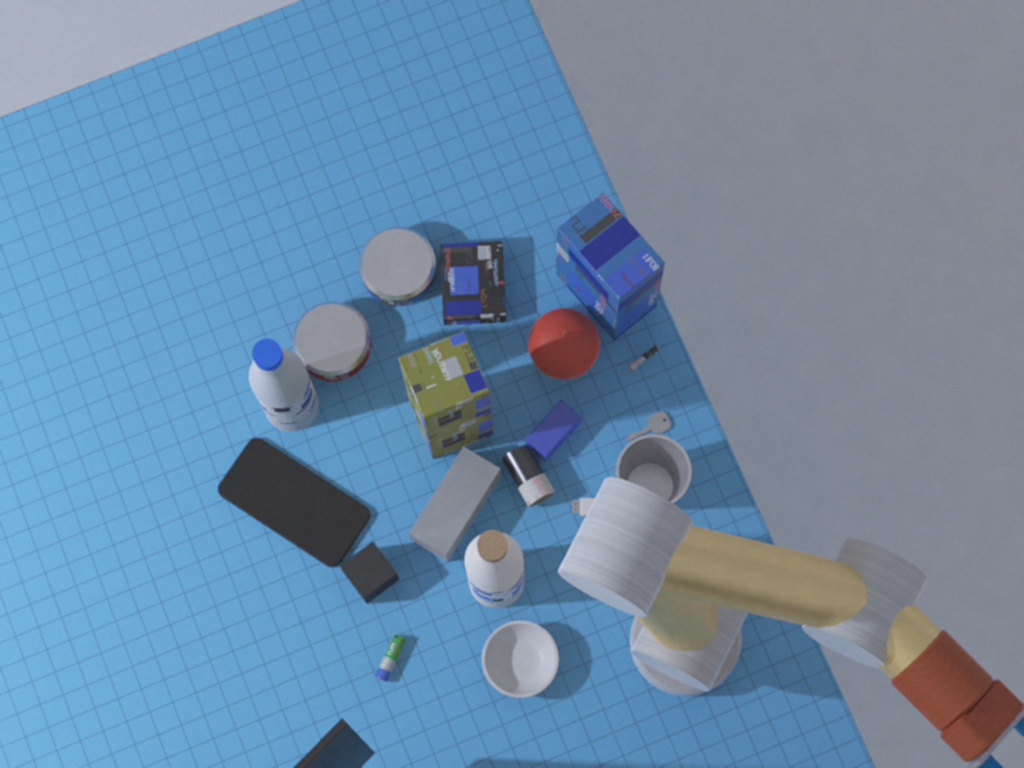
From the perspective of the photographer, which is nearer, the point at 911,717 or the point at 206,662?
the point at 206,662

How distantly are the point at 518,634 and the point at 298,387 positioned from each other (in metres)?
0.358

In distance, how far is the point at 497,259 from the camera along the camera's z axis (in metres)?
2.452

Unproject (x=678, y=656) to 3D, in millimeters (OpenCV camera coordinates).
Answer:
(168, 275, 2224)

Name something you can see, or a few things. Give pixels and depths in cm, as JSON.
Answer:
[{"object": "box", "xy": [448, 394], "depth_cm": 223.2}, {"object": "block", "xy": [369, 572], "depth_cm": 235.2}]

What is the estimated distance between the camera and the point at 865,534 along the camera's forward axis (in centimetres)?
315.0

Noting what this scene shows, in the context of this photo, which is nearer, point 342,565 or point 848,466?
point 342,565

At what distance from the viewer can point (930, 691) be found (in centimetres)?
212.2

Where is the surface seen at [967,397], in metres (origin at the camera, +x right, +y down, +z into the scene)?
(0.660, 0.020, 3.196)

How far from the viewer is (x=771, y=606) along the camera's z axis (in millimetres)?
2079

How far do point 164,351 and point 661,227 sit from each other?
3.369 feet

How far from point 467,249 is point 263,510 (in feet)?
1.202

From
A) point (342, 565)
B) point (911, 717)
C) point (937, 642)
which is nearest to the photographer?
point (937, 642)

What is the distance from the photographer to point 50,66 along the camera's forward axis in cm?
333.6

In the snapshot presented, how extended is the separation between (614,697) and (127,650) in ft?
1.729

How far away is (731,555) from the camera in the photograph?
2043mm

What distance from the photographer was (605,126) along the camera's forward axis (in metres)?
3.302

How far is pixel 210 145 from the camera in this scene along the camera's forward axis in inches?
99.08
